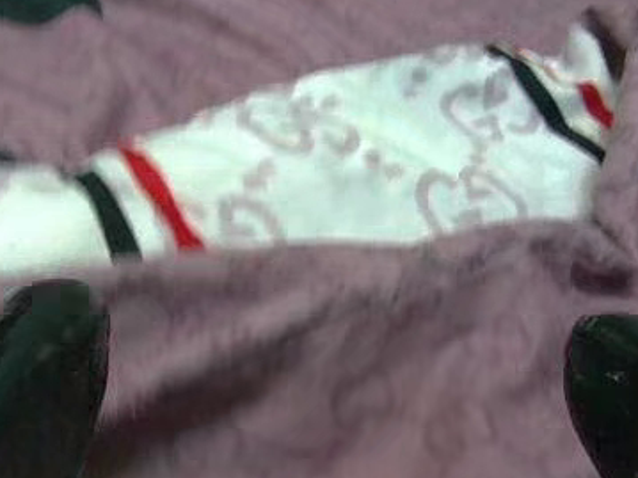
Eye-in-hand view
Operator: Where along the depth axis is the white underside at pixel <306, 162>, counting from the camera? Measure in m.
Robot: 0.219 m
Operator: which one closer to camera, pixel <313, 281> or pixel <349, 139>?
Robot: pixel <313, 281>
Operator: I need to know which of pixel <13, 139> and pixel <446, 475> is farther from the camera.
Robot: pixel <13, 139>
